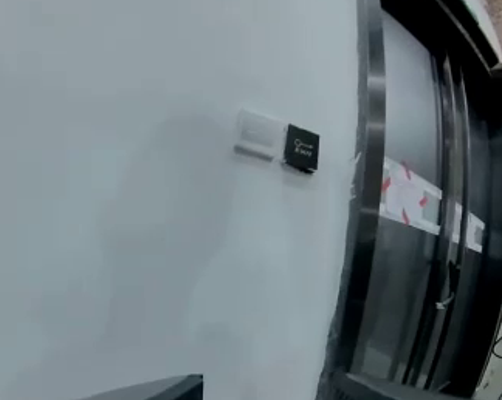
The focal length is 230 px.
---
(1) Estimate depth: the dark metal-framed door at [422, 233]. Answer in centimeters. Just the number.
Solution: 91.6
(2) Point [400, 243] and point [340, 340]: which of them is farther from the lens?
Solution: point [400, 243]
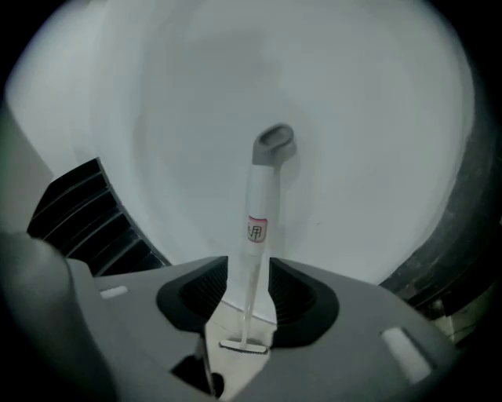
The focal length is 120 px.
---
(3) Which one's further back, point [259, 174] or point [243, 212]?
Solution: point [243, 212]
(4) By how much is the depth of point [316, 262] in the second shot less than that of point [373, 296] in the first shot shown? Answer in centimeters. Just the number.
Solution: 61.7
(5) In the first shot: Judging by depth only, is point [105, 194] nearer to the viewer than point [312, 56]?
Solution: yes
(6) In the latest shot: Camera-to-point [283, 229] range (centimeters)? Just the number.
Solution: 12.6
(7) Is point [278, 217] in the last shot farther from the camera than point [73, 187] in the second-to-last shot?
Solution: no
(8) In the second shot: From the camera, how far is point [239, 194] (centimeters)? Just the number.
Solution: 12.9
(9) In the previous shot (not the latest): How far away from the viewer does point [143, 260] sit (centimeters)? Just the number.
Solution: 34.7
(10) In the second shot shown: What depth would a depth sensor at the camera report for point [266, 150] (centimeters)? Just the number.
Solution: 10.6
